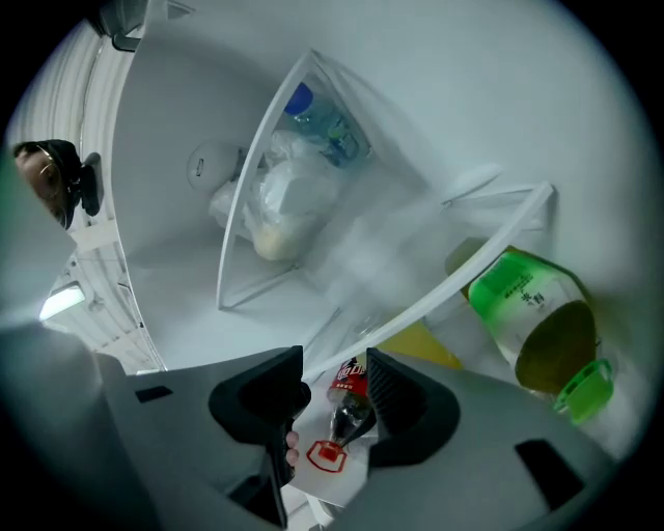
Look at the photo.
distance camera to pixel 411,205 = 31.1 centimetres
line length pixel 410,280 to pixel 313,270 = 27.9 centimetres
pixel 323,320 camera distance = 43.5 centimetres
